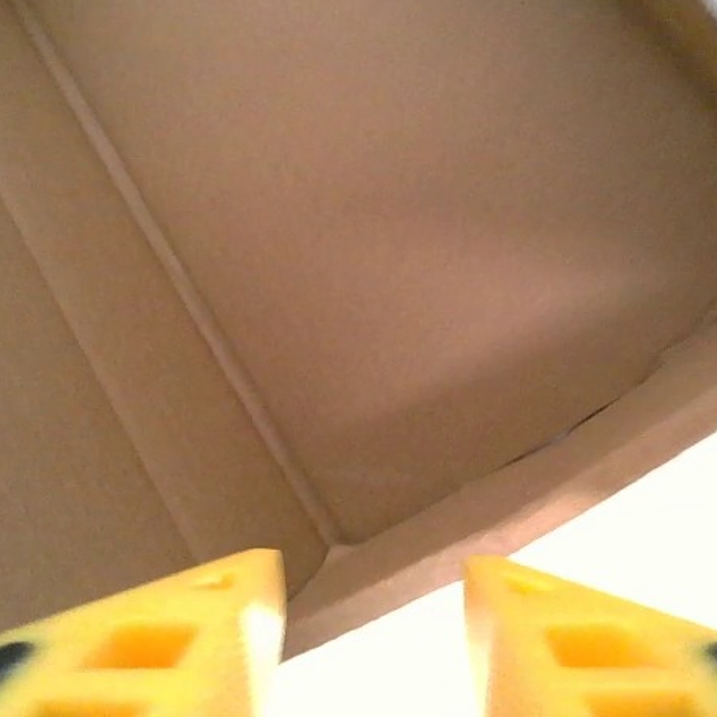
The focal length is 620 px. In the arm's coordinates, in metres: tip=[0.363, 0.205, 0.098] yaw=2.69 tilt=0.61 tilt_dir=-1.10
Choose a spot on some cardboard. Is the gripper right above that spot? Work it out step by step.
Cardboard: pixel (349, 267)
Going straight down, the gripper lands at: (523, 459)
Offset right in the picture ≈ -0.055 m
Offset up in the picture ≈ 0.051 m
Picture right, in the arm's axes = (cos(yaw), sin(yaw)) = (cos(2.69), sin(2.69)) = (-0.900, 0.436)
Picture up, in the arm's axes = (-sin(yaw), cos(yaw)) = (-0.436, -0.900)
Move = offset right · picture right + offset up · picture up = -0.055 · (-0.900, 0.436) + 0.051 · (-0.436, -0.900) = (0.027, -0.070) m
New position = tip + move = (0.363, 0.205) + (0.027, -0.070) = (0.390, 0.135) m
Distance to move = √(0.027² + (-0.070)²) = 0.075 m
Lined up (within 0.02 m)? 0.075 ≥ 0.02, so no
